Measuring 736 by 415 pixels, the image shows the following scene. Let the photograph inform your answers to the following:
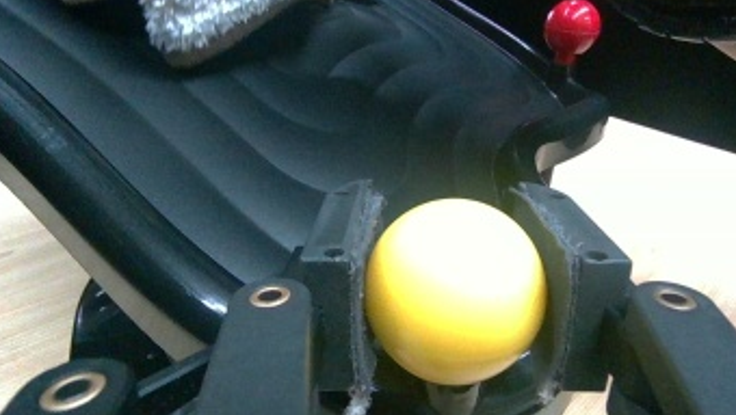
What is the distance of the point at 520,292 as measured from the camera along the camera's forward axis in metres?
0.08

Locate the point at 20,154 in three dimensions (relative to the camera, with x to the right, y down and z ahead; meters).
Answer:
(-0.072, -0.011, 0.103)

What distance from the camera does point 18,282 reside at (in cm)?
28.9

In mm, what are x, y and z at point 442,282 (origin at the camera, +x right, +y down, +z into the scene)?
(13, 12, 77)

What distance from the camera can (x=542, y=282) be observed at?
83 millimetres

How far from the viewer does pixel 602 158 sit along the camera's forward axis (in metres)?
0.45

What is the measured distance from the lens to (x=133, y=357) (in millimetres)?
220

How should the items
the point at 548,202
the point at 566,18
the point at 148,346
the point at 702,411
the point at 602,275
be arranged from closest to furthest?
the point at 702,411
the point at 602,275
the point at 548,202
the point at 148,346
the point at 566,18

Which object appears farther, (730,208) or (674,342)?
(730,208)

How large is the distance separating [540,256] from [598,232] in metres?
0.01

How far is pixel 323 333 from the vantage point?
0.255ft

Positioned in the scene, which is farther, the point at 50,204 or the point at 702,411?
the point at 50,204

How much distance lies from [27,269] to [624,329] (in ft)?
1.11

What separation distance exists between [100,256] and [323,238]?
4.8cm

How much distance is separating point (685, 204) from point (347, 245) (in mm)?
397

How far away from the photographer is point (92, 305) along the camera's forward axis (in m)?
0.24

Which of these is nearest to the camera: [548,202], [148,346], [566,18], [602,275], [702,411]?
[702,411]

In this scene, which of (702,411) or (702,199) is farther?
(702,199)

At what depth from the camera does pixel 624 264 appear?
0.07 m

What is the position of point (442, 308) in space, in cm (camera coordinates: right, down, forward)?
(1.2, 1.6, 7.6)

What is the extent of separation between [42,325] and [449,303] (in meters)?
0.27

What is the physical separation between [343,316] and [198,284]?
3.3 cm

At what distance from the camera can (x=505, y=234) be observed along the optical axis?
0.279 feet
